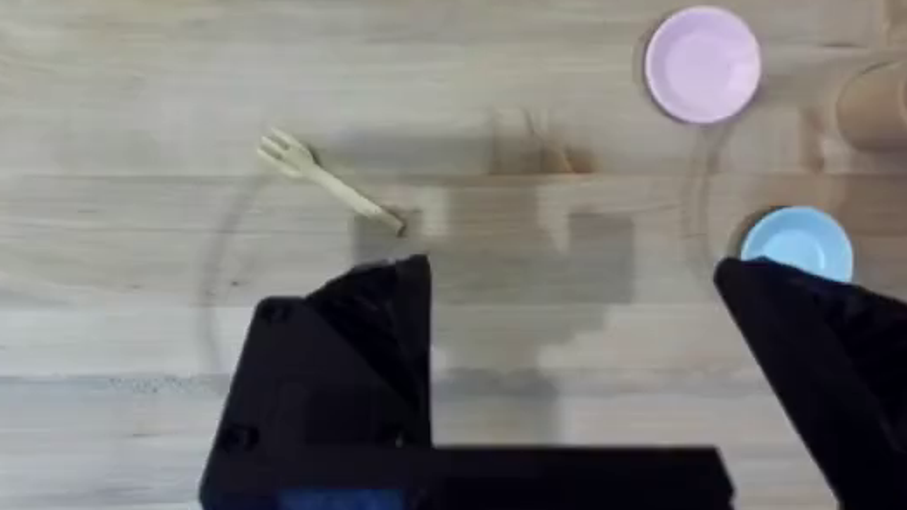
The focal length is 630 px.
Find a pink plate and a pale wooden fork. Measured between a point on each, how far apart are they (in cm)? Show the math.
Pink plate: at (704, 64), depth ≈ 43.5 cm
Pale wooden fork: at (282, 151), depth ≈ 43.2 cm
Gap across the image ≈ 29.7 cm
Depth gap = 43.5 − 43.2 = 0.3 cm
Straight-line distance = √(gap across the image² + depth gap²) = √(29.7² + 0.3²) = 29.7 cm
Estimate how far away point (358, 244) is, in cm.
43.6
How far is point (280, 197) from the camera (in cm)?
43.3
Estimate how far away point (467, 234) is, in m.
0.438
